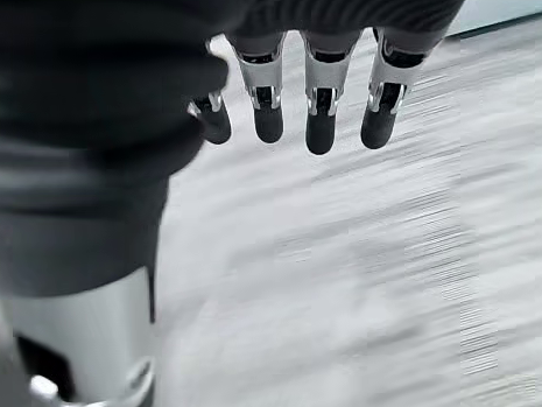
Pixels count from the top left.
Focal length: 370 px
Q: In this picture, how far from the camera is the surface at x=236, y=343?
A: About 59.2 centimeters.
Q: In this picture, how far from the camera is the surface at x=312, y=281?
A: About 61.3 centimeters.
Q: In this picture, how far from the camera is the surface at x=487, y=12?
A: About 76.9 centimeters.
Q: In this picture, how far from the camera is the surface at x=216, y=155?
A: About 81.6 centimeters.
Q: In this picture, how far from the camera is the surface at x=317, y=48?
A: About 14.2 centimeters.
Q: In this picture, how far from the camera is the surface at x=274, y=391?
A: About 53.9 centimeters.
